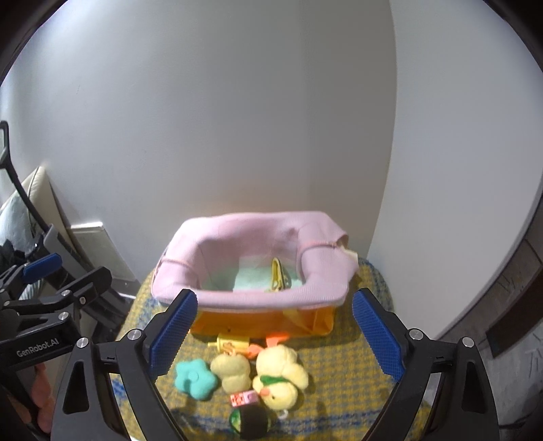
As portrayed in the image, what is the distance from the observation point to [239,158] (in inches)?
16.82

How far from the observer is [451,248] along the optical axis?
8.29 inches

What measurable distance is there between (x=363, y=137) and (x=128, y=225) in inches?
27.42

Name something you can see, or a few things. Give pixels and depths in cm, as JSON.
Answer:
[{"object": "small pink block", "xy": [243, 397], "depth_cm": 23.6}, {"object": "pale yellow plush toy", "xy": [231, 372], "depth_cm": 26.7}, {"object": "orange basket", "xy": [261, 322], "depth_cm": 33.4}, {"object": "teal flower-shaped cushion", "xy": [195, 379], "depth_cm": 26.8}, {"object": "yellow plush duck", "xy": [279, 378], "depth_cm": 25.4}, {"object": "white wall", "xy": [221, 118], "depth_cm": 37.1}]

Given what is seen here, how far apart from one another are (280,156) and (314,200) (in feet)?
0.43

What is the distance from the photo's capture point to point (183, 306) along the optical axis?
0.09 meters

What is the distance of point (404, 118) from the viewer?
0.997ft

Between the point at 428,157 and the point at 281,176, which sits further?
the point at 281,176

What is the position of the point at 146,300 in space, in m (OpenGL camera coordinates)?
(-0.312, -0.169, -0.411)

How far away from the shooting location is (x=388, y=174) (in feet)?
1.35

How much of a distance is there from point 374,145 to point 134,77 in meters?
0.56

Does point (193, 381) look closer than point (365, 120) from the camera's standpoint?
Yes

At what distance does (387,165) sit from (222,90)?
0.39 m

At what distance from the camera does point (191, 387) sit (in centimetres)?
25.6

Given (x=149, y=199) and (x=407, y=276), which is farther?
(x=149, y=199)

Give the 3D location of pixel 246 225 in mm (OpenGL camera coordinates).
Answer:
(-58, 9, -403)

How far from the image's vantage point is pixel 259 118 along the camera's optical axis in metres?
0.37

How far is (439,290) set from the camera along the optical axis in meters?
0.23
